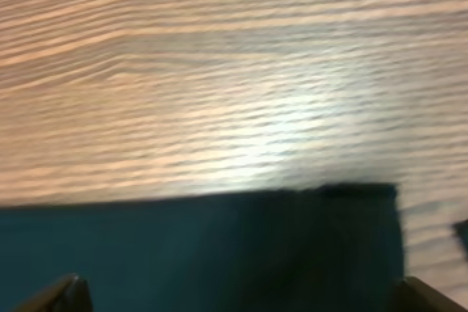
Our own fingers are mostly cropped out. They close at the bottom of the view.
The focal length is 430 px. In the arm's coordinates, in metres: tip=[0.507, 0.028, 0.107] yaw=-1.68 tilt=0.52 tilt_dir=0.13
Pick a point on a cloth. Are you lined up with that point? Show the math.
Cloth: pixel (243, 279)
Going straight down, the gripper lands at: (269, 231)
Error right in the image ≈ -0.013 m
Error up in the image ≈ -0.024 m
Image right, in the arm's axes = (cos(yaw), sin(yaw)) = (cos(-1.68), sin(-1.68)) = (-0.109, -0.994)
Image up, in the arm's axes = (-sin(yaw), cos(yaw)) = (0.994, -0.109)
Move = error right × image right + error up × image up = -0.013 × (-0.109, -0.994) + (-0.024) × (0.994, -0.109) = (-0.022, 0.016) m
Goal = tip + move = (0.507, 0.028) + (-0.022, 0.016) = (0.485, 0.044) m
Distance to move = √((-0.022)² + 0.016²) = 0.027 m
Lined up (within 0.02 m)? 0.027 ≥ 0.02, so no
